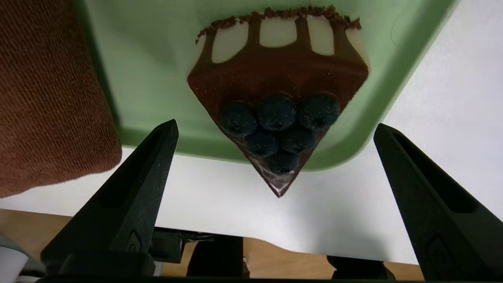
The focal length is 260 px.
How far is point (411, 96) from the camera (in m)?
0.15
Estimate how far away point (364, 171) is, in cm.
19.8
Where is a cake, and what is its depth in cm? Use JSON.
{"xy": [277, 90], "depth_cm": 9.7}
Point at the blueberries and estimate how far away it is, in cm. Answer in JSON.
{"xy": [279, 127], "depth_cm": 10.1}
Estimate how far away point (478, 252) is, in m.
0.07
